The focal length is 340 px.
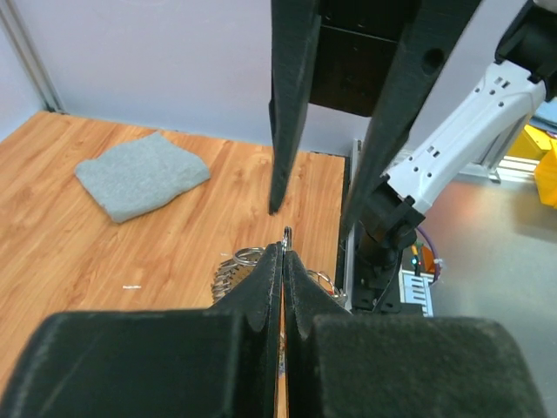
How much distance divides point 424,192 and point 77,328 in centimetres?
44.0

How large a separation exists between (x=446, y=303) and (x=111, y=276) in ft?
1.652

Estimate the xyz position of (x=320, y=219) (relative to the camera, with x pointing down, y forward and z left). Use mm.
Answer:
(12, 608, -66)

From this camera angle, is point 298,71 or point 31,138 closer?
point 298,71

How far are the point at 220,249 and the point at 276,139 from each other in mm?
421

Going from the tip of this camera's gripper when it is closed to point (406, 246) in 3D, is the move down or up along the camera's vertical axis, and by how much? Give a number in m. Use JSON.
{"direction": "down", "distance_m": 0.027}

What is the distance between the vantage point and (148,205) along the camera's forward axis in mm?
577

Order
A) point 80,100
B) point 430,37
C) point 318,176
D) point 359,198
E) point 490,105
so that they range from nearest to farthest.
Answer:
point 430,37, point 359,198, point 490,105, point 318,176, point 80,100

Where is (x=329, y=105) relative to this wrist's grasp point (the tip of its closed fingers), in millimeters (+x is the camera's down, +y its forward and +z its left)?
(-79, 45, -27)

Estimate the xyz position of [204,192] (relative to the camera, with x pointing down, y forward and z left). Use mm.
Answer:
(-37, 632, 147)

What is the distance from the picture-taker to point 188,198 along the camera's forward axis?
2.031 feet

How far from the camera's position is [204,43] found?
0.659 m

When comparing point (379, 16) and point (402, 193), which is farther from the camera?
point (402, 193)

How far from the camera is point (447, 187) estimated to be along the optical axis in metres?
0.688

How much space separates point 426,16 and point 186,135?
679 millimetres

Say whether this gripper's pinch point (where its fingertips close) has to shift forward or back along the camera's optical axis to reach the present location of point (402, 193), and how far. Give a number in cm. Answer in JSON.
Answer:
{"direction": "forward", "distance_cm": 28.9}

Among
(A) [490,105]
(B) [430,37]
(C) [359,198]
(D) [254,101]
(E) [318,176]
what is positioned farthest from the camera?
(D) [254,101]

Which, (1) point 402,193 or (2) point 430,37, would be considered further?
(1) point 402,193

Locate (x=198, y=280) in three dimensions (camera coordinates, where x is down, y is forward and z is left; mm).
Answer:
(103, 510, 128)

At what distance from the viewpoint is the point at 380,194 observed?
45.3 centimetres

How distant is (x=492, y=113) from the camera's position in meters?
0.392

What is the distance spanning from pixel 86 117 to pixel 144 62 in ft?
0.802

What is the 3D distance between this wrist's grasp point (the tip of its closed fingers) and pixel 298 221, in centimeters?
45.1

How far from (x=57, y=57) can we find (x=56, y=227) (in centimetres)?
41.4

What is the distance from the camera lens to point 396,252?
0.508 meters

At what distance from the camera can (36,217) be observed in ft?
1.859

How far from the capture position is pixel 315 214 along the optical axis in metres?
0.614
